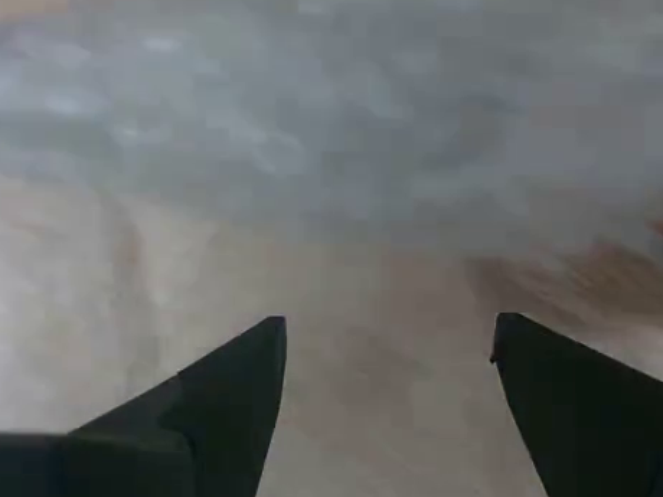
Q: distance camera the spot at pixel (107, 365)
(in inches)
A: 5.1 in
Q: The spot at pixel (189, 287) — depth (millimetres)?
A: 141 mm
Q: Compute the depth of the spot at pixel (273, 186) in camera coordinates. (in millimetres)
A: 149 mm
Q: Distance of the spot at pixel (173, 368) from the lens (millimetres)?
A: 134 mm
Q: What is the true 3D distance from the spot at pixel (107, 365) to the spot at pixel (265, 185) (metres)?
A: 0.069 m
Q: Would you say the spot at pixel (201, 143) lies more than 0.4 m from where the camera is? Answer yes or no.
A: No
